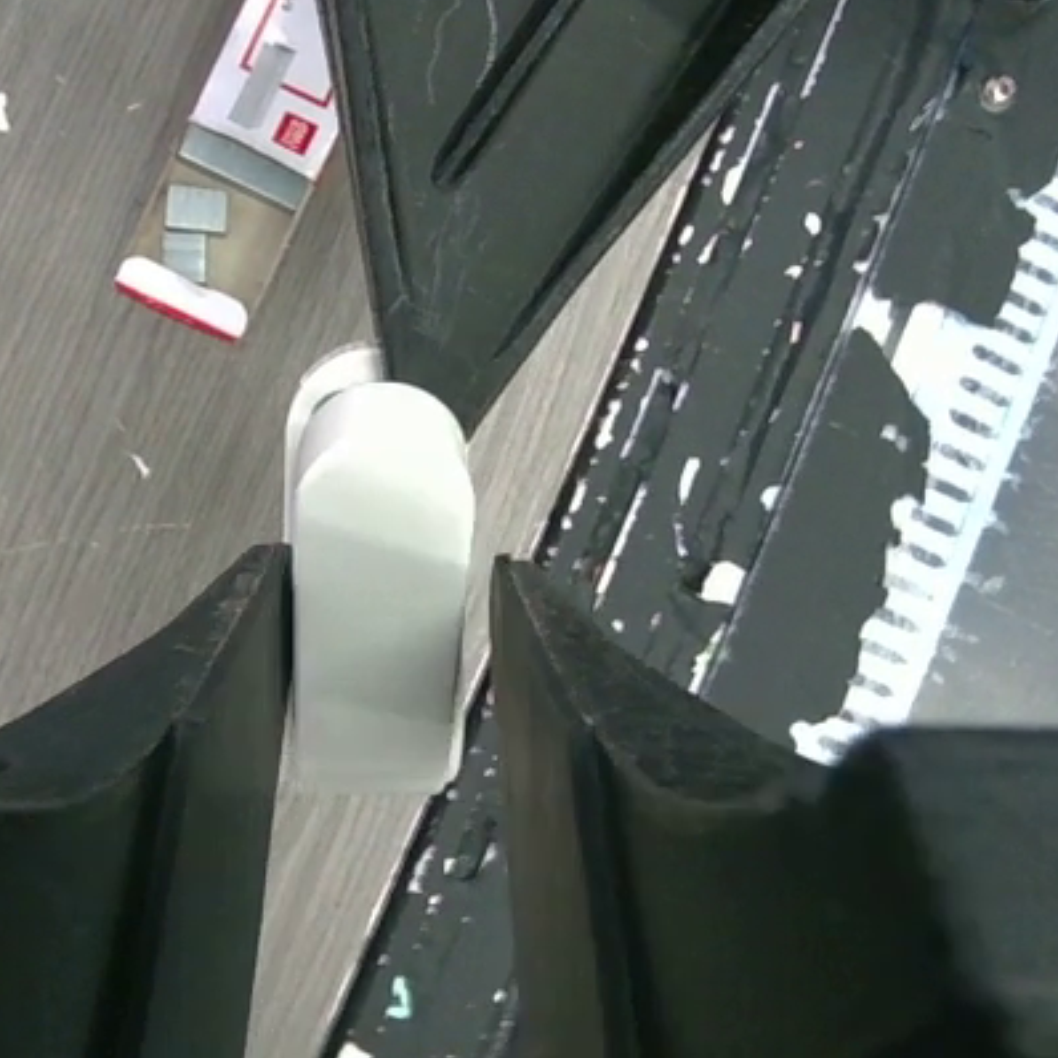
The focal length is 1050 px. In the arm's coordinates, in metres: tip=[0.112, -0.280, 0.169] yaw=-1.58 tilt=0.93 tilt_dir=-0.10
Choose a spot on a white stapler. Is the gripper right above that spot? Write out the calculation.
White stapler: pixel (381, 514)
Going straight down, the gripper lands at: (386, 568)
Gap right in the picture ≈ -0.003 m
Gap up in the picture ≈ 0.008 m
Picture right, in the arm's axes = (cos(yaw), sin(yaw)) = (cos(-1.58), sin(-1.58)) = (-0.009, -1.000)
Picture up, in the arm's axes = (-sin(yaw), cos(yaw)) = (1.000, -0.009)
Move = gap right × picture right + gap up × picture up = -0.003 × (-0.009, -1.000) + 0.008 × (1.000, -0.009) = (0.008, 0.003) m
New position = tip + move = (0.112, -0.280) + (0.008, 0.003) = (0.120, -0.277) m
Length of the move = √(0.008² + 0.003²) = 0.009 m
Lined up (within 0.02 m)? 0.009 < 0.02, so yes
